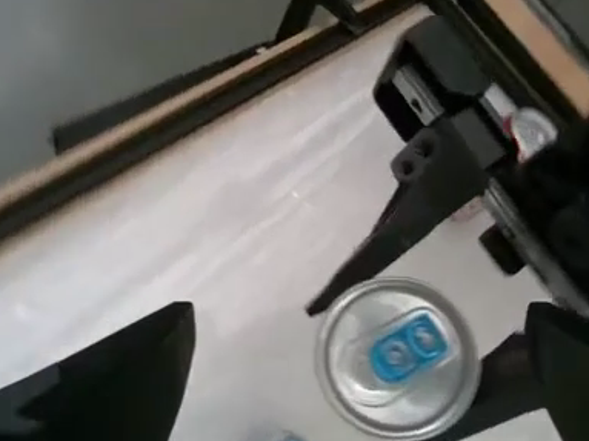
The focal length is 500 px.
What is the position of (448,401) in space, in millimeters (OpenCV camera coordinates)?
(47, 55, 148)

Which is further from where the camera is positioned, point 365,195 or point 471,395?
point 365,195

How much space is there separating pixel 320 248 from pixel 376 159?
0.397ft

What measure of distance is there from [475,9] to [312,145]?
13.45 inches

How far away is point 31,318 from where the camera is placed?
341mm

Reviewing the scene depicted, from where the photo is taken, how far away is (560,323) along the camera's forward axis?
91mm

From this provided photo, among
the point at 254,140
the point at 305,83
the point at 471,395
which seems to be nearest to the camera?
the point at 471,395

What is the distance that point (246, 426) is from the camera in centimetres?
36.4

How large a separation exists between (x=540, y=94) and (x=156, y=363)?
676mm

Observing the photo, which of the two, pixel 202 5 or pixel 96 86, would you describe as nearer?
pixel 96 86

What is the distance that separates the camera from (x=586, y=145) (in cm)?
16.7

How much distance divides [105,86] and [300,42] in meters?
0.978

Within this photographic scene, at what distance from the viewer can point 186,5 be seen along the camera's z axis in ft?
4.969

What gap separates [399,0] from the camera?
59.1 centimetres

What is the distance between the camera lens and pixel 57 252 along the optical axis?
1.190 feet

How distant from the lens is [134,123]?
0.412m

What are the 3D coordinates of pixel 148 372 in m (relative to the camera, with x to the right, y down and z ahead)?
(-0.025, 0.026, 0.085)
